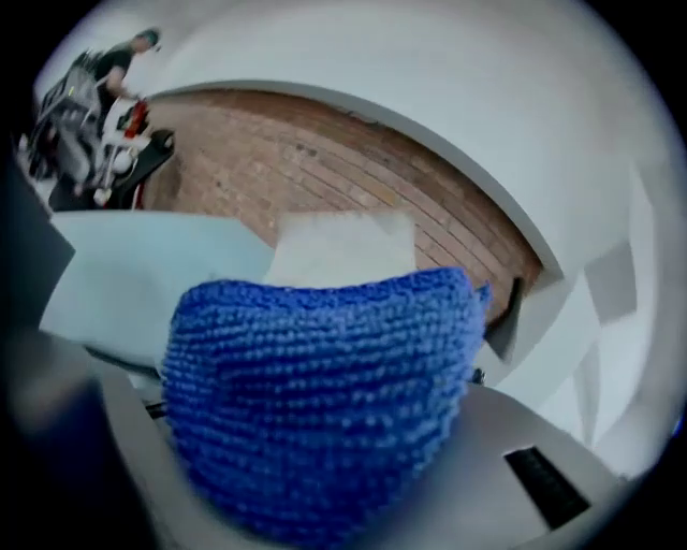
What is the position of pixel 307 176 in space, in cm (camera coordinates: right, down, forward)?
(-15.0, -39.4, 59.1)

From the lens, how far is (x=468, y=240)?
0.502 meters

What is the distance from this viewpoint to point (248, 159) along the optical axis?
2.077 feet

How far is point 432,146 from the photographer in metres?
0.421

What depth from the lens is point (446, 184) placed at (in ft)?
1.597

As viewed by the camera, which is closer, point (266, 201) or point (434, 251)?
point (434, 251)

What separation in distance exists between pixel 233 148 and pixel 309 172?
1.739ft

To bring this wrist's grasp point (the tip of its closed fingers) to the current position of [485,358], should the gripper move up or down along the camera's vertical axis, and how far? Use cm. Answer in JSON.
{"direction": "down", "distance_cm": 18.2}

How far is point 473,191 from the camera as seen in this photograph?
1.527 feet

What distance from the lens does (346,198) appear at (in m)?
0.575

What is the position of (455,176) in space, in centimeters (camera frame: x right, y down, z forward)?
(40.6, -35.5, 47.1)

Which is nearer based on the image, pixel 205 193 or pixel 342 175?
pixel 342 175

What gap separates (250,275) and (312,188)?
1.335ft

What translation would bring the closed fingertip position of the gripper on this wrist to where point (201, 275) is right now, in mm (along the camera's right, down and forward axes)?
(-338, -49, 209)

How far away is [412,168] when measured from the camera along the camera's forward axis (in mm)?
503

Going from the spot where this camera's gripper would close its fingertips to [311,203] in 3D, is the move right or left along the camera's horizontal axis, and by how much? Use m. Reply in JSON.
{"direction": "left", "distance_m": 0.123}

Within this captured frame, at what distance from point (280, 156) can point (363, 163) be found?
37.5cm

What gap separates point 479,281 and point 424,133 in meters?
0.557

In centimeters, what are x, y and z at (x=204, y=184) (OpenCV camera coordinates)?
(-84.1, -53.8, 71.6)

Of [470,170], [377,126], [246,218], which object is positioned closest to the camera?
[470,170]

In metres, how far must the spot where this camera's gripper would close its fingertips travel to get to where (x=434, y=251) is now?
0.560

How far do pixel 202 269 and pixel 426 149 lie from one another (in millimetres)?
813

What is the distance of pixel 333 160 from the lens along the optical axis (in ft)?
1.835

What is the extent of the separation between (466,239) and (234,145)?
3.904 ft

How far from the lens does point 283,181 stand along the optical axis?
61.5 centimetres

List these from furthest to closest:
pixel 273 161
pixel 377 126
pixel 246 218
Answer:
1. pixel 246 218
2. pixel 273 161
3. pixel 377 126

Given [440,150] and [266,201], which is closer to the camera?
[440,150]
